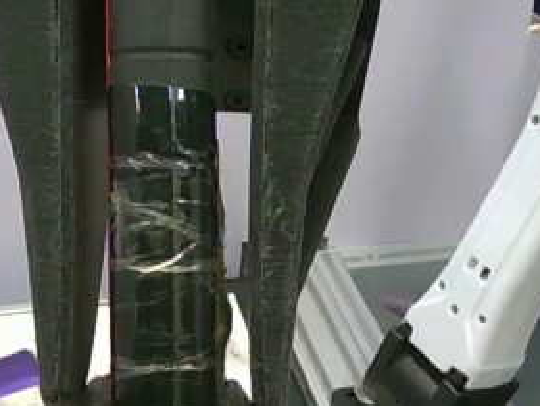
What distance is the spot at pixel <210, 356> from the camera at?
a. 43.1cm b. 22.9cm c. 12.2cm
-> c
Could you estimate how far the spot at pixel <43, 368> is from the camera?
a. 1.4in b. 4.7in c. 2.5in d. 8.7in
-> b
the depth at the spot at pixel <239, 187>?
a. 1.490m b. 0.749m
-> b
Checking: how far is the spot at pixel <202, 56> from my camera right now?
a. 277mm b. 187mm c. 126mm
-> c
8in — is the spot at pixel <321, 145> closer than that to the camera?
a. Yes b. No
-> a
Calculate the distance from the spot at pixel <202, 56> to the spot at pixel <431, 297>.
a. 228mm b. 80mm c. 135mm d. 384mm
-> d
